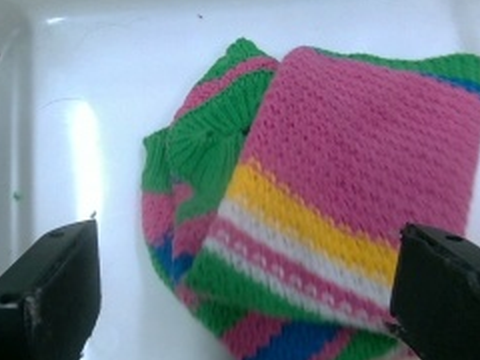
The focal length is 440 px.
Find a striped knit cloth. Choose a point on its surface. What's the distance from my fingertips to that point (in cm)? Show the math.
Where the fingertips would meet: at (237, 255), depth ≈ 11.2 cm
Striped knit cloth: at (337, 161), depth ≈ 17.5 cm
Forward = object depth − fingertip depth = 17.5 − 11.2 = 6.3 cm
Right of the fingertips ≈ 4.5 cm
Down from the fingertips ≈ -3.4 cm
Straight-line distance = √(forward² + right² + down²) = √(6.3² + 4.5² + (-3.4)²) = 8.5 cm
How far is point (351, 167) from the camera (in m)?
0.174
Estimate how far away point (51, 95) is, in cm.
20.7
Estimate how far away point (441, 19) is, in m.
0.209
